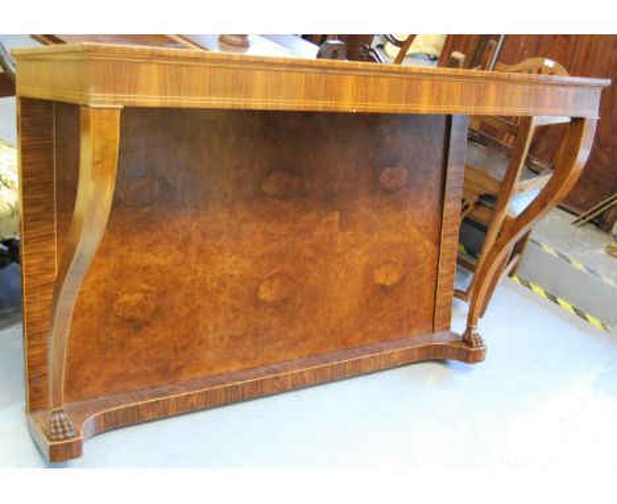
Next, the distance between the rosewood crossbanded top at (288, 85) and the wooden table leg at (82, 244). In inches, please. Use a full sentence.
The rosewood crossbanded top at (288, 85) and the wooden table leg at (82, 244) are 25.4 inches apart.
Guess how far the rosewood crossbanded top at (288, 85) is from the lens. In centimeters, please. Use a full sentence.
The camera is separated from the rosewood crossbanded top at (288, 85) by 242.3 centimeters.
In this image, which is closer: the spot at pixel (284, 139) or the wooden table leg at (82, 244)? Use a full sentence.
Of the spot at pixel (284, 139) and the wooden table leg at (82, 244), the camera is closer to the wooden table leg at (82, 244).
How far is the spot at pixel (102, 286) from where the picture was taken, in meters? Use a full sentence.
Looking through the camera, the spot at pixel (102, 286) is about 2.801 meters away.
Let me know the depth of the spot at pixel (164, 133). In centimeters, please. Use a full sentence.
The spot at pixel (164, 133) has a depth from the camera of 277.3 centimeters.
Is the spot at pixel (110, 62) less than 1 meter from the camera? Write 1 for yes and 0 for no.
0
